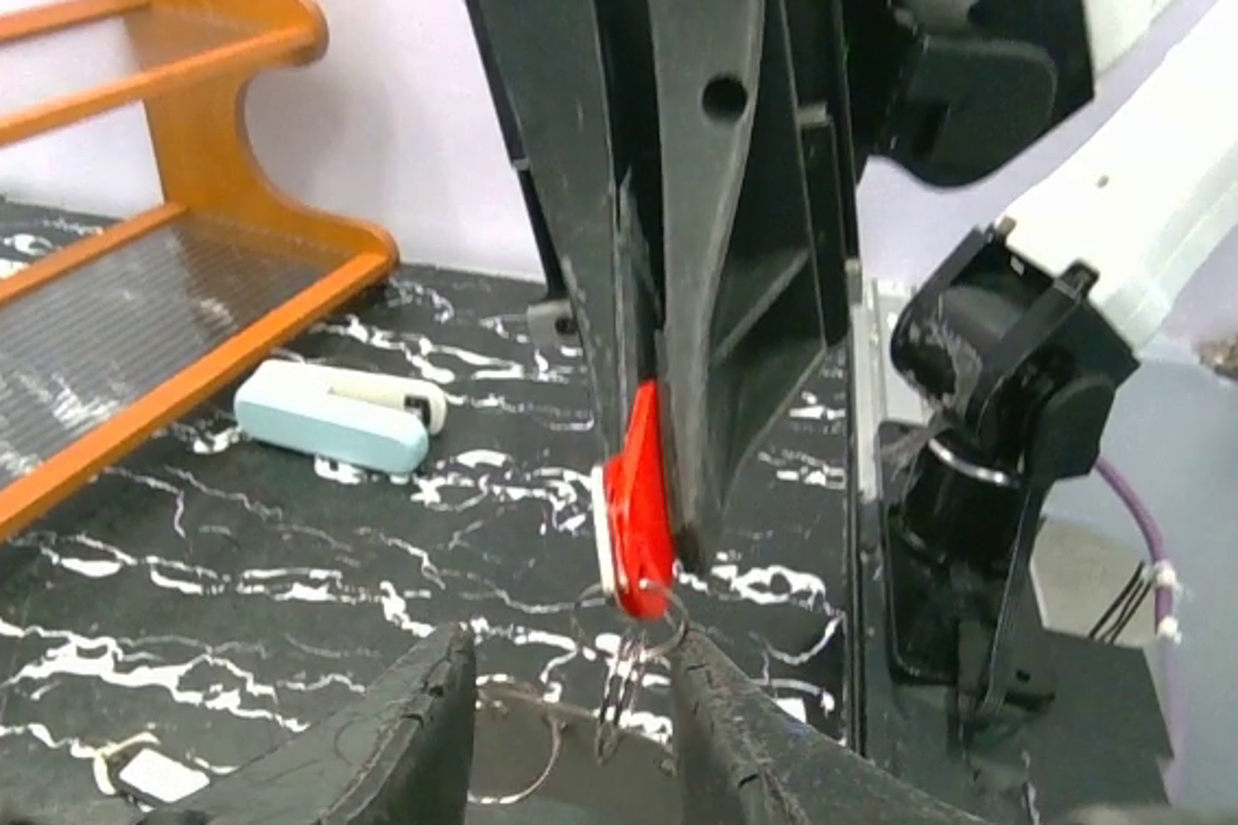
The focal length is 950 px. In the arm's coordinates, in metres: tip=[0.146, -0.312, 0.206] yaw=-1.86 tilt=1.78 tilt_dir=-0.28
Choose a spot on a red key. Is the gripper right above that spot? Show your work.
Red key: pixel (640, 498)
Where the gripper would land: below the image
Gap right in the image ≈ 0.010 m
Gap up in the image ≈ 0.015 m
Image right, in the arm's axes = (cos(yaw), sin(yaw)) = (cos(-1.86), sin(-1.86)) = (-0.285, -0.958)
Image up, in the arm's axes = (-sin(yaw), cos(yaw)) = (0.958, -0.285)
Move = gap right * image right + gap up * image up = 0.010 * (-0.285, -0.958) + 0.015 * (0.958, -0.285) = (0.012, -0.014) m
New position = tip + move = (0.146, -0.312) + (0.012, -0.014) = (0.158, -0.326) m
Distance to move = sqrt(0.012^2 + (-0.014)^2) = 0.018 m
Lined up (within 0.02 m)? 0.018 < 0.02, so yes
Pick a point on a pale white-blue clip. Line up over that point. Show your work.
Pale white-blue clip: pixel (332, 415)
Where the gripper would land: below the image
Gap right in the image ≈ -0.115 m
Gap up in the image ≈ 0.311 m
Image right, in the arm's axes = (cos(yaw), sin(yaw)) = (cos(-1.86), sin(-1.86)) = (-0.285, -0.958)
Image up, in the arm's axes = (-sin(yaw), cos(yaw)) = (0.958, -0.285)
Move = gap right * image right + gap up * image up = -0.115 * (-0.285, -0.958) + 0.311 * (0.958, -0.285) = (0.331, 0.022) m
New position = tip + move = (0.146, -0.312) + (0.331, 0.022) = (0.477, -0.290) m
Distance to move = sqrt(0.331^2 + 0.022^2) = 0.332 m
Already lined up (within 0.02 m)? 0.332 >= 0.02, so no
